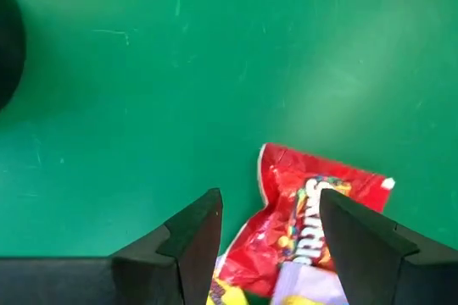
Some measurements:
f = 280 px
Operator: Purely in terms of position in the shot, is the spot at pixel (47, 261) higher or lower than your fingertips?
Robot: lower
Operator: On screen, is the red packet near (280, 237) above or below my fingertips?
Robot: below
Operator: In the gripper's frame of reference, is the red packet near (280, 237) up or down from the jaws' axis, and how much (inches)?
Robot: 1.2 in down
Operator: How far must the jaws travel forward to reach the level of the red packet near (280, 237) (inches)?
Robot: 0.8 in
